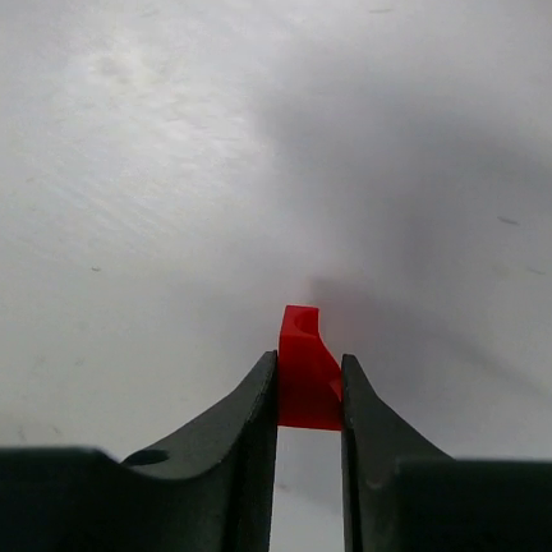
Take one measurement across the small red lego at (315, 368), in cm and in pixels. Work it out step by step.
Real span ≈ 1.6 cm
Edge pixels: (277, 368), (339, 368)
Span in pixels = 339 - 277 = 62 px
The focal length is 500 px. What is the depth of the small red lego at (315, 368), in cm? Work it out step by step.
Depth = focal length * real span / span in pixels = 500 * 1.6 / 62 = 12.9 cm
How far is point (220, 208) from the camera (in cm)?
14.2
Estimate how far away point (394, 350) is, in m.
0.162
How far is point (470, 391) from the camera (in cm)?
16.9
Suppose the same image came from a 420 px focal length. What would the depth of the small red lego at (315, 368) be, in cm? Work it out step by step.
Depth = focal length * real span / span in pixels = 420 * 1.6 / 62 = 10.8 cm
